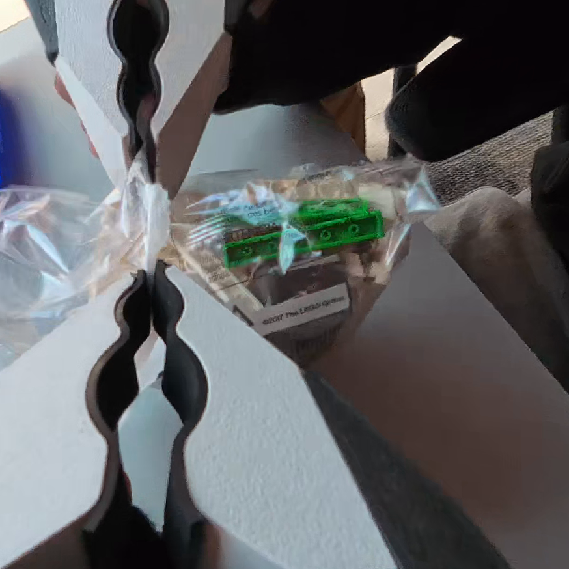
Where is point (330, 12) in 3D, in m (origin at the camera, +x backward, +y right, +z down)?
(-0.326, 0.018, -0.149)

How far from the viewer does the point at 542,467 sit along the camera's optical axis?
23.6 cm

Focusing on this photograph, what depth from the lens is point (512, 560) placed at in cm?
21.7

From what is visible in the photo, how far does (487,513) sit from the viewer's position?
227 mm

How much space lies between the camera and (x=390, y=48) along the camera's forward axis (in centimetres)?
36.5

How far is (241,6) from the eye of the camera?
0.181 m

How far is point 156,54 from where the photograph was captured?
0.566ft

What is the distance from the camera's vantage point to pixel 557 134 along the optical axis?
490 mm

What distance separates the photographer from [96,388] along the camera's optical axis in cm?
8.8

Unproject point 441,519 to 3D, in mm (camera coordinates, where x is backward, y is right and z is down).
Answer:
(-76, 20, 33)

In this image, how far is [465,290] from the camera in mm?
287
